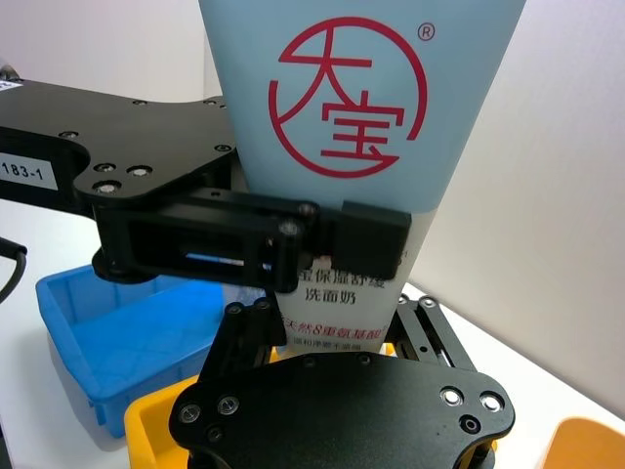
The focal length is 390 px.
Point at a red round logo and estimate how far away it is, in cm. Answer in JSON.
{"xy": [363, 116], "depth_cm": 9.6}
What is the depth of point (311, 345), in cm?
13.1
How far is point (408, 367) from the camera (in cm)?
11.4
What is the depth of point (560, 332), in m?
0.448
